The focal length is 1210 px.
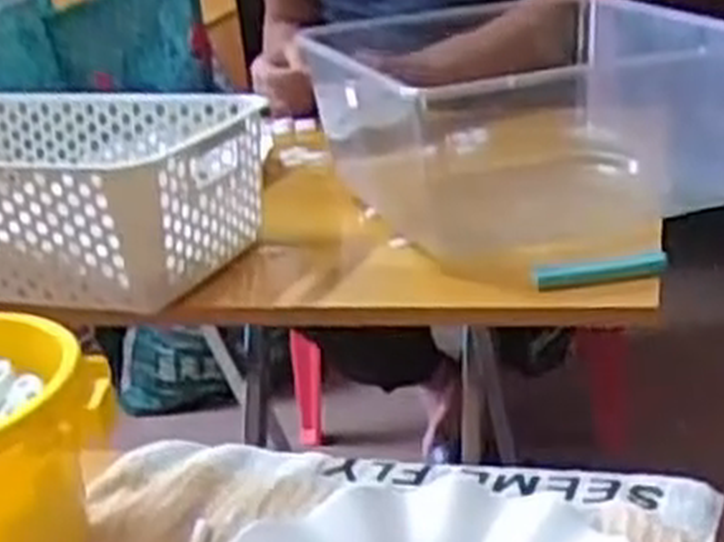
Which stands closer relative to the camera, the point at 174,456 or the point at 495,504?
the point at 495,504

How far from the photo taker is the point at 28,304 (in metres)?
0.899

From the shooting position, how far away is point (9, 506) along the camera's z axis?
18.72 inches

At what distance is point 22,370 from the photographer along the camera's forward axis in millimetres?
575

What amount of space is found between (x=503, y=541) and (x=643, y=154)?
635 mm

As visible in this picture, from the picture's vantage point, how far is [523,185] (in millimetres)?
1060

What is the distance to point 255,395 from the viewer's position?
49.26 inches

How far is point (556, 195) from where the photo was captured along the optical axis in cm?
104.5

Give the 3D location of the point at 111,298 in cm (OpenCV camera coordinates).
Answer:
(-17.3, 2.0, 86.1)

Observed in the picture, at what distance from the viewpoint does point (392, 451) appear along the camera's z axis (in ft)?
5.768

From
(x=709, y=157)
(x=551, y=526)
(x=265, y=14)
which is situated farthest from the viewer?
(x=265, y=14)

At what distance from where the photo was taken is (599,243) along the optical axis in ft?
3.066

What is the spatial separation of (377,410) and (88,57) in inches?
25.71

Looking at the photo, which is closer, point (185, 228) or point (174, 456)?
point (174, 456)

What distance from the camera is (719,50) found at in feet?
3.082

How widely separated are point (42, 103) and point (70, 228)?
225 mm

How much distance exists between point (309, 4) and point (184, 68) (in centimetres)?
21.6

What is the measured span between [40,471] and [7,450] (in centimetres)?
2.2

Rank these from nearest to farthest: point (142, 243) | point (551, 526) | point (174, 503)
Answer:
point (551, 526), point (174, 503), point (142, 243)

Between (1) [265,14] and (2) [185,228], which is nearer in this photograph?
(2) [185,228]

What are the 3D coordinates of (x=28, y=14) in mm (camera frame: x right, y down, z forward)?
(-459, -354, 1759)

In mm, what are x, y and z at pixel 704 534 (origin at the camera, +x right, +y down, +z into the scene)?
(156, 120, 530)

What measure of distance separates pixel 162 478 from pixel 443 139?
2.406 feet
